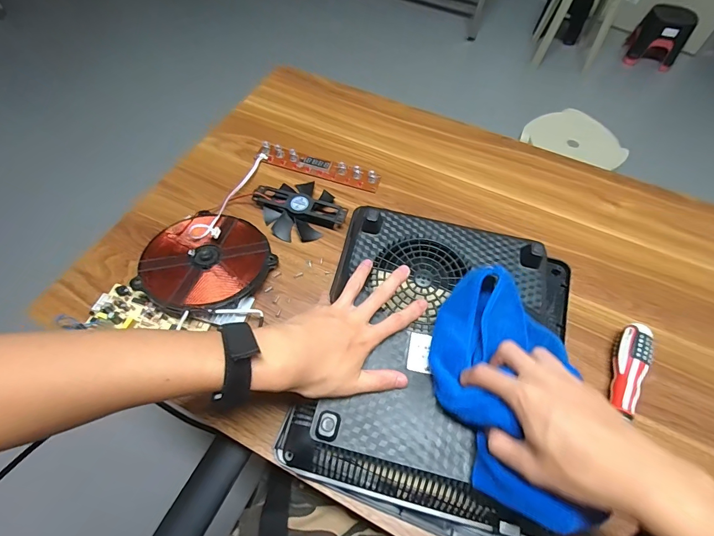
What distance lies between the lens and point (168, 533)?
1.431 feet

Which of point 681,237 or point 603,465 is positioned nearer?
point 603,465

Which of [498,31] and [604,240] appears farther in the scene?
[498,31]

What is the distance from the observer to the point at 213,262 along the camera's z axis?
474mm

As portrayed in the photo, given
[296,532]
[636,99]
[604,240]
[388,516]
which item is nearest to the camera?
[388,516]

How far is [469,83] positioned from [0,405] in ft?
8.599

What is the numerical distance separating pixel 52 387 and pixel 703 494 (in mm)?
400

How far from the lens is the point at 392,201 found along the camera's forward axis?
0.559m

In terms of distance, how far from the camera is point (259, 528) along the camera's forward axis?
1.466 ft

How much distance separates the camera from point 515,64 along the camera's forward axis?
2204 millimetres

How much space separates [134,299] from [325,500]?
35.7cm

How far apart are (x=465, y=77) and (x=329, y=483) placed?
2.502 m

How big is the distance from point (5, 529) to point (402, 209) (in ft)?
1.746

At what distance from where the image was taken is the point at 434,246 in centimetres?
45.4

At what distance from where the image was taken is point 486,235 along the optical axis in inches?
18.89

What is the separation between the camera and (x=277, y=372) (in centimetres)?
30.7

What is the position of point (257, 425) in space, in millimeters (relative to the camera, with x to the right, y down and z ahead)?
(-110, 172, 408)

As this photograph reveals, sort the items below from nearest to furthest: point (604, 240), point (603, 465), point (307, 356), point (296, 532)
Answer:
point (603, 465) → point (307, 356) → point (296, 532) → point (604, 240)

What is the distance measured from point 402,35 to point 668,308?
2.391 m

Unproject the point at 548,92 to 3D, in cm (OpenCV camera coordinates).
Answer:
(118.7, -108.7, 223.5)

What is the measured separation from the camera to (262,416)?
412 mm

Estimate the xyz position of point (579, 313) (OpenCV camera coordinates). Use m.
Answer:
(0.286, 0.059, 0.474)

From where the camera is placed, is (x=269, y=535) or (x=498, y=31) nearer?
(x=269, y=535)
